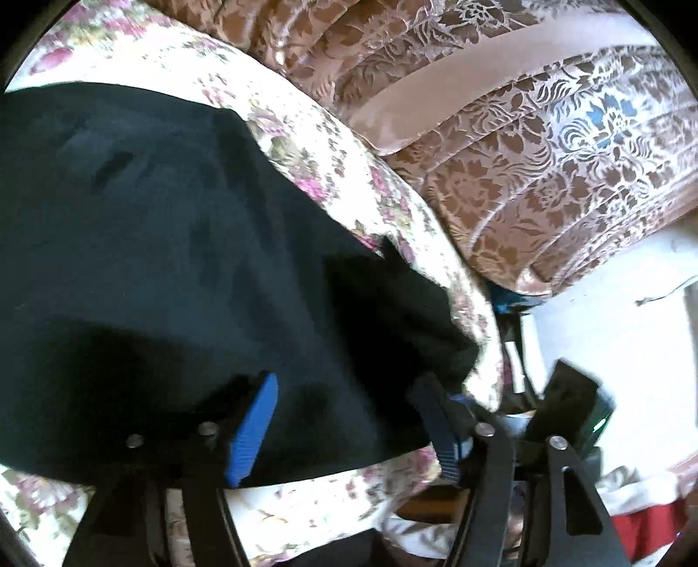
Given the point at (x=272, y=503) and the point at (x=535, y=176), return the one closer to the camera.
The point at (x=272, y=503).

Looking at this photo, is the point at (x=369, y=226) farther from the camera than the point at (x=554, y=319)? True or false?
False.

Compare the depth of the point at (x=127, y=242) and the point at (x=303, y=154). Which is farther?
The point at (x=303, y=154).

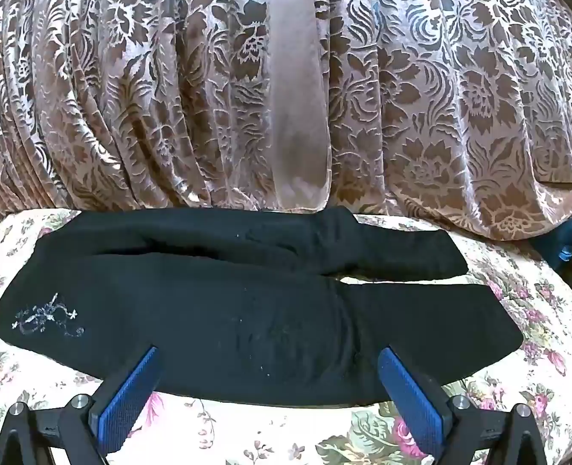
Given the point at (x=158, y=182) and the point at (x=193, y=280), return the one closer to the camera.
The point at (x=193, y=280).

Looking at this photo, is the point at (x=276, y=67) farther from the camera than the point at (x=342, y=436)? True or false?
True.

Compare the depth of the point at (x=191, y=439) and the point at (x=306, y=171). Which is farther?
The point at (x=306, y=171).

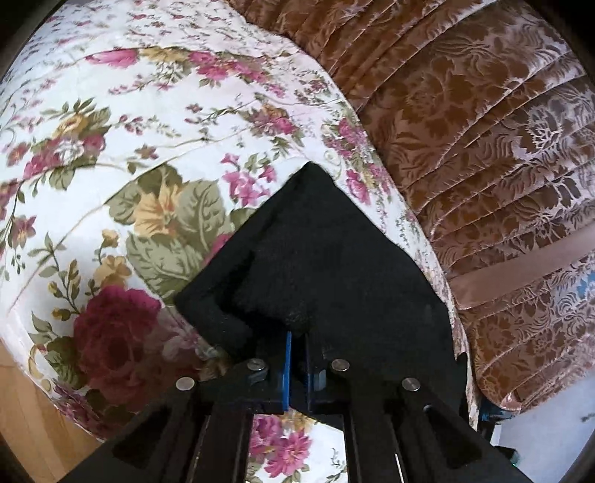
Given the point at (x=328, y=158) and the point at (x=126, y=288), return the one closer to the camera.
The point at (x=126, y=288).

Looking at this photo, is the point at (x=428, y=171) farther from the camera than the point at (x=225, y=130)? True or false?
True.

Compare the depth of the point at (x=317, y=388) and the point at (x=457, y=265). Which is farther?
The point at (x=457, y=265).

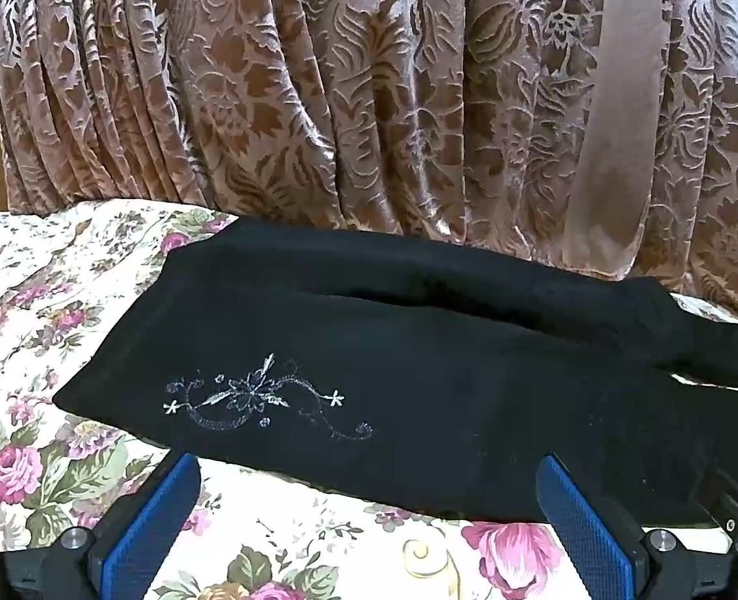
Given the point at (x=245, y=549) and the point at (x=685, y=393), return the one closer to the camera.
The point at (x=245, y=549).

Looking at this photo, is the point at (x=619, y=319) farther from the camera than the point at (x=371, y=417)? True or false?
True.

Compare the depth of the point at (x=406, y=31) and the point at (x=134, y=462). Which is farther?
The point at (x=406, y=31).

